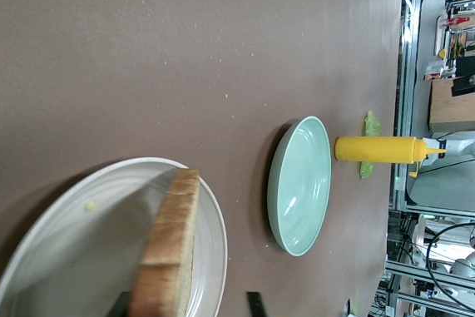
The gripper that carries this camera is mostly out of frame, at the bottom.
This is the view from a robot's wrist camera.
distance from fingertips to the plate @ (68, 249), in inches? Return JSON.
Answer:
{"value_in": 3.7}
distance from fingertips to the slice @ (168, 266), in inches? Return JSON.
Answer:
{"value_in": 1.6}
